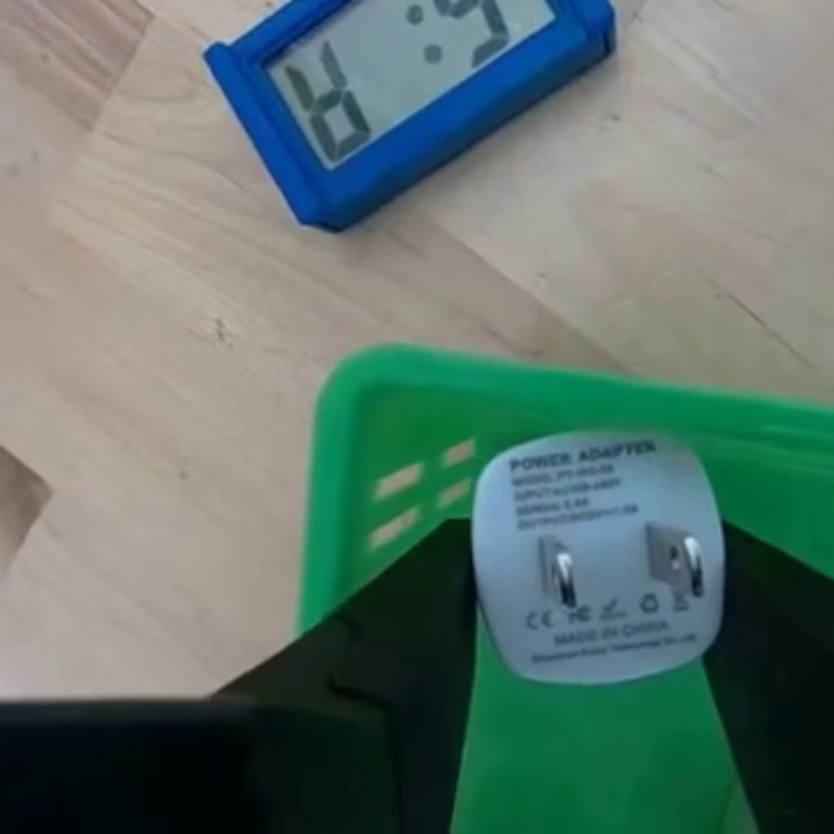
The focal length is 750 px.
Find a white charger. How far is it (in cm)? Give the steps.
Position in the image: (594, 552)
Edges: (597, 432), (597, 684)
Span in pixels = 684 − 432 = 252 px
True span ≈ 3.0 cm
Depth = focal length × true span ÷ span in pixels = 750 × 3.0 ÷ 252 = 8.9 cm
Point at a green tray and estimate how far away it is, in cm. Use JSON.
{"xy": [811, 522], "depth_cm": 13.8}
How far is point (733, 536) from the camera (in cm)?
9.9
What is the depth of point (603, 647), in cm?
8.7
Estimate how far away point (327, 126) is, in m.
0.13
